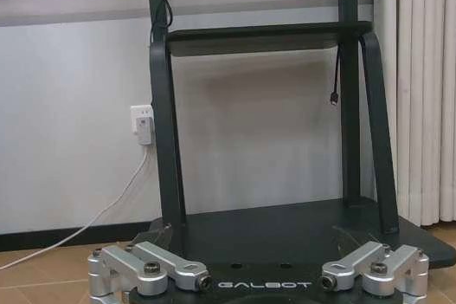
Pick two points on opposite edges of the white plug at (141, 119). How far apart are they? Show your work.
Real span ≈ 12.4 cm
Edges: (141, 105), (141, 145)
Apparent span = 145 - 105 = 40 px
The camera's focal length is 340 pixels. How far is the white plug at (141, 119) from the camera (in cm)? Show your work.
Depth = focal length × real span / apparent span = 340 × 12.4 / 40 = 105.4 cm
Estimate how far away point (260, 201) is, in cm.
112.4
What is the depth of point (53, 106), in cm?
103.2
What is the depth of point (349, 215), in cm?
96.3
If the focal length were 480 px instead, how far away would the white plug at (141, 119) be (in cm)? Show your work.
Depth = focal length × real span / apparent span = 480 × 12.4 / 40 = 148.8 cm
